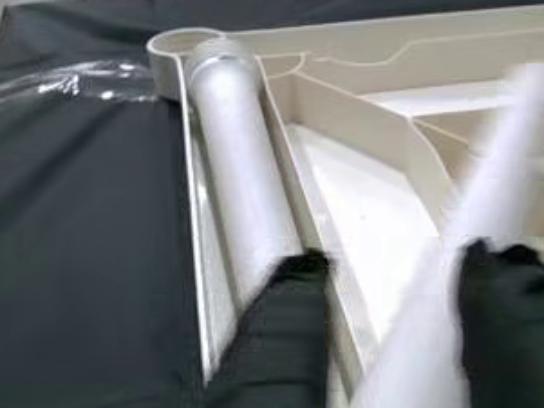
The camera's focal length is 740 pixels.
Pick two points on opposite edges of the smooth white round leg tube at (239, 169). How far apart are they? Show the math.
True size ≈ 3.2 cm
Edges: (212, 176), (276, 161)
Size in pixels = √((276 - 212)² + (176 - 161)²) = 66 px
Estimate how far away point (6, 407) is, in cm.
28.3
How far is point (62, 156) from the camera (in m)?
0.452
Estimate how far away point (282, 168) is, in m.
0.377
